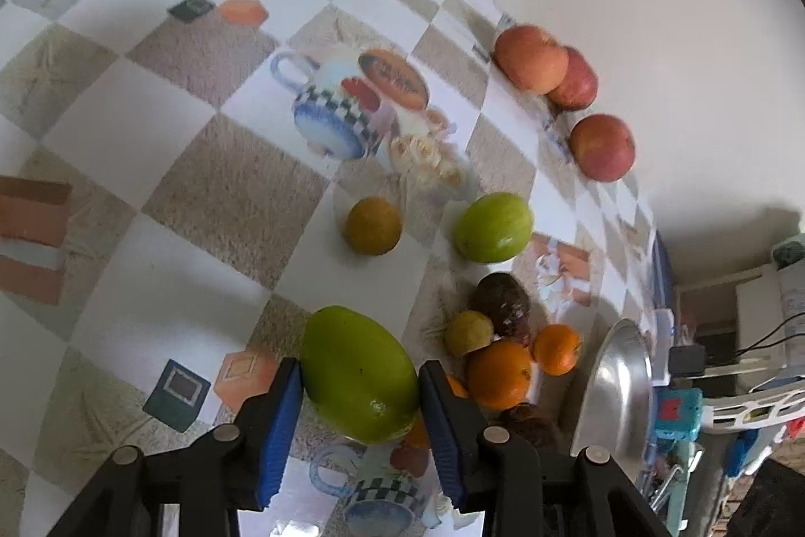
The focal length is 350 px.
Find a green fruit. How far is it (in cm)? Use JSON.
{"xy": [358, 371], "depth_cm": 10.6}
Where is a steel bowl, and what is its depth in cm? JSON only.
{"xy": [613, 415], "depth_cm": 28.2}
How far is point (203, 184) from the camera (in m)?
0.136
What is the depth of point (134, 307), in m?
0.115
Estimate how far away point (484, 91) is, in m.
0.236
